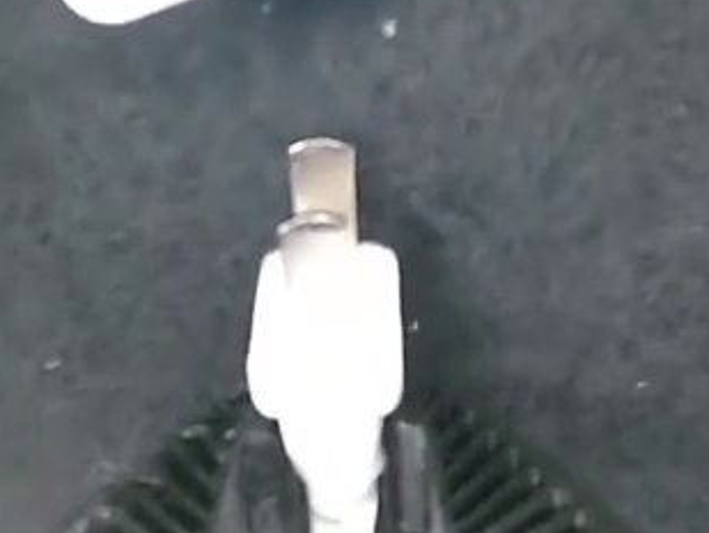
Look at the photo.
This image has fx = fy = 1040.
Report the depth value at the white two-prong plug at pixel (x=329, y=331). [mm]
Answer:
104 mm or so.
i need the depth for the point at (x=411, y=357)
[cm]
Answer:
The point at (x=411, y=357) sits about 11.5 cm away.
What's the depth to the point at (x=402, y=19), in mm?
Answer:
I'd say 99 mm.
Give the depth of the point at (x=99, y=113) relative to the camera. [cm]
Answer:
Estimated at 10.5 cm.
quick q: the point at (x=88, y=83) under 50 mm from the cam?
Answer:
no
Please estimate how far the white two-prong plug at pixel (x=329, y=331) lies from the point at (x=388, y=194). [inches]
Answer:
Best guess: 0.6 in.
